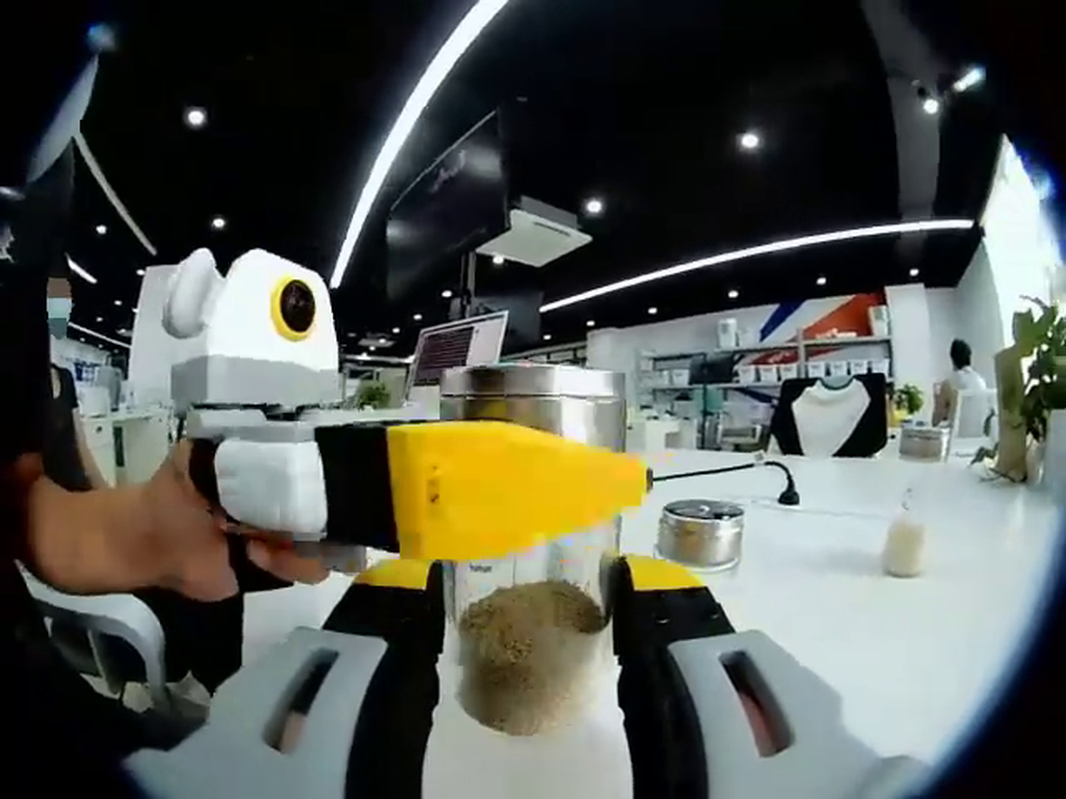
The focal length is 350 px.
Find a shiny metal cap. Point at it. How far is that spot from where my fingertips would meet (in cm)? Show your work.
Where the fingertips would meet: pixel (559, 542), depth ~ 12.8 cm
Shiny metal cap: pixel (502, 378), depth ~ 8.2 cm
Forward = object depth - fingertip depth = 8.2 - 12.8 = -4.6 cm
Right of the fingertips ~ -1.8 cm
Down from the fingertips ~ -6.0 cm
Straight-line distance = sqrt(forward**2 + right**2 + down**2) = sqrt((-4.6)**2 + (-1.8)**2 + (-6.0)**2) = 7.8 cm
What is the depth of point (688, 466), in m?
0.772
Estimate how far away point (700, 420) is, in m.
3.914
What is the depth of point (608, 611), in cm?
8.6
